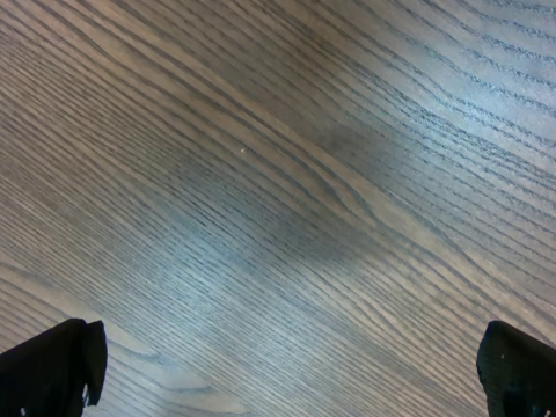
From the camera's point of view, which is nearer: the spot at (291, 390) or the spot at (319, 36)? -> The spot at (319, 36).
The spot at (38, 175) from the spot at (191, 326), distance? Roughly is fine. -> 121 mm.
Pick the nearer of the spot at (130, 72) and the spot at (191, 326). -> The spot at (130, 72).
What is the distance between the camera and the spot at (38, 175)? Roughly is fine. -> 207 mm.
